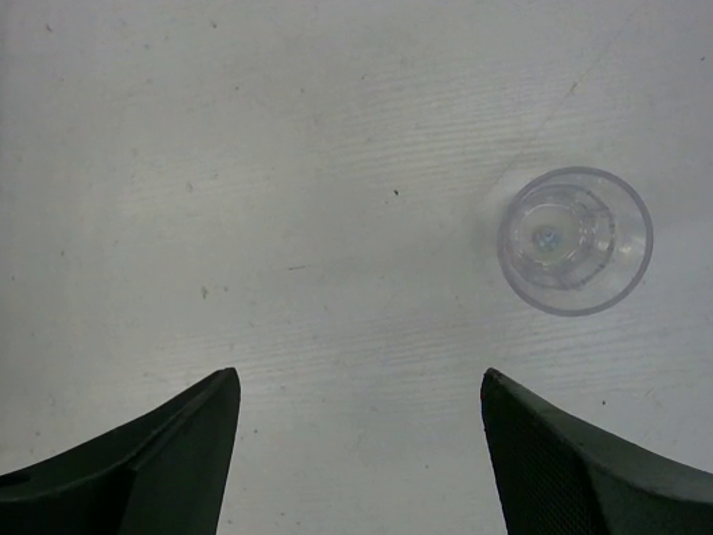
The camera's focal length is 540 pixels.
camera-to-spot at pixel (515, 388) distance: 0.124m
the spot at pixel (429, 327) distance to camera: 0.313m
camera range to the spot at pixel (610, 441): 0.091m
distance from camera to the spot at pixel (612, 501): 0.070m
nearer to lens (the spot at pixel (572, 486) / the spot at pixel (400, 452)): The spot at pixel (572, 486)
the spot at pixel (140, 130) camera distance: 0.328m
